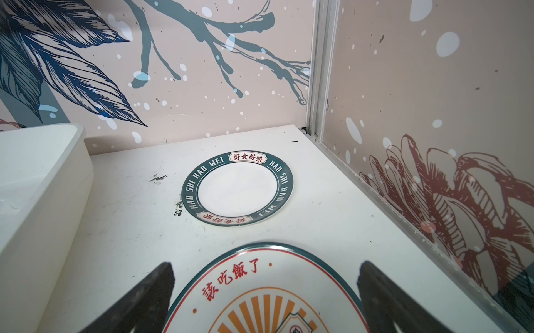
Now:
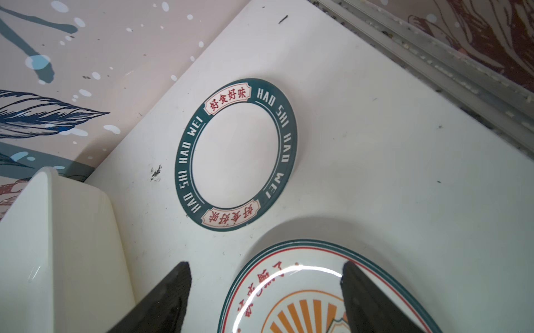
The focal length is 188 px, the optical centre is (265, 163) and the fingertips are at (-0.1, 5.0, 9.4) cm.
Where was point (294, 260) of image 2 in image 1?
[268, 261]
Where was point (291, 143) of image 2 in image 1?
[286, 192]
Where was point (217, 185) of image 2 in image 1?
[218, 199]
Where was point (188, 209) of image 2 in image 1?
[186, 205]
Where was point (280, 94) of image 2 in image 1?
[286, 167]
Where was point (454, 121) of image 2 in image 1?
[379, 216]
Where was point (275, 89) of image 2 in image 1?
[284, 164]
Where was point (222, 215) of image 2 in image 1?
[215, 218]
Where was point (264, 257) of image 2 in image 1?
[246, 249]
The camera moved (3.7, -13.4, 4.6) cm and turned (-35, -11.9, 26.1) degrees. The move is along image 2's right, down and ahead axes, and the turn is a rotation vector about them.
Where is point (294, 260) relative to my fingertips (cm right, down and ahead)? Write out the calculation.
Match in image 1: (268, 261)
Lens distortion: small
Without the rotation = (268, 261) rotated by (35, 11.9, -26.1) degrees = (321, 124)
Parallax in y = 124 - 260 = -136 px
Pixels from centre = 124 - 163 = -39 px
Depth = (focal length * move down - pixels from centre * move ahead) / parallax = (188 * (-13.4) - (-39) * 4.6) / (-136) = (-2519.2 - (-179.4)) / (-136) = -2339.8 / (-136) = 17.2 cm
Right of the camera ~ 2.6 cm
Down from the camera ~ 8.4 cm
From the fingertips = (right, down, depth) - fingertips = (2.6, 8.4, 17.2) - (-0.1, 5.0, 9.4) = (2.7, 3.4, 7.8) cm
Would the fingertips close on that exact spot? no
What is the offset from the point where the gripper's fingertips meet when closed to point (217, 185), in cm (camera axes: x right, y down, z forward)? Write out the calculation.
Match in image 1: (218, 199)
Lens distortion: small
Without the rotation = (218, 199) rotated by (35, 11.9, -26.1) degrees = (250, 92)
Parallax in y = 92 - 185 = -93 px
Pixels from centre = 92 - 163 = -71 px
Depth = (focal length * move down - pixels from centre * move ahead) / parallax = (188 * (-13.4) - (-71) * 4.6) / (-93) = (-2519.2 - (-326.6)) / (-93) = -2192.6 / (-93) = 23.6 cm
Right of the camera ~ -6.0 cm
Down from the camera ~ 2.5 cm
From the fingertips = (right, down, depth) - fingertips = (-6.0, 2.5, 23.6) - (-0.1, 5.0, 9.4) = (-5.9, -2.5, 14.2) cm
Would the fingertips close on that exact spot? no
